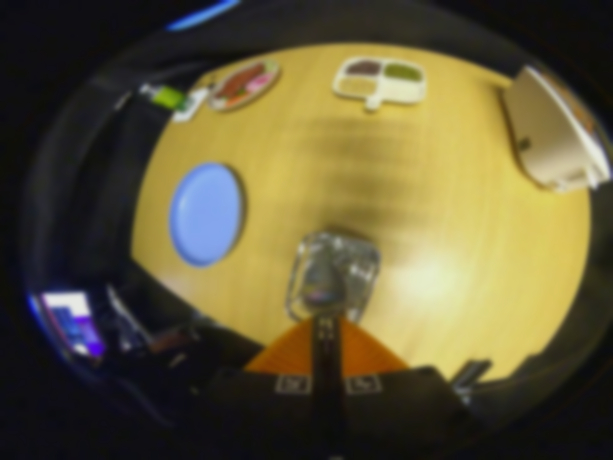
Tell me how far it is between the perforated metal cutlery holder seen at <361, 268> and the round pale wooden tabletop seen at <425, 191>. 5.6 in
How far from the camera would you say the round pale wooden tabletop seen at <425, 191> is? 9.4 in
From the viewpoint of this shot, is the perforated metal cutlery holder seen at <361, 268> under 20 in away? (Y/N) Y
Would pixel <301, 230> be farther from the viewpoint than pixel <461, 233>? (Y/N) Y
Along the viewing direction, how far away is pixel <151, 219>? 18.4 in
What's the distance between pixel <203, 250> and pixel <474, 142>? 20.0 in
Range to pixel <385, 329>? 9.9 in
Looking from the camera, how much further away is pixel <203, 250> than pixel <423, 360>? 5.7 in
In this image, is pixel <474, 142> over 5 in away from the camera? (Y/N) Y
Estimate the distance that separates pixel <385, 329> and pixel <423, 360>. 3.8 in
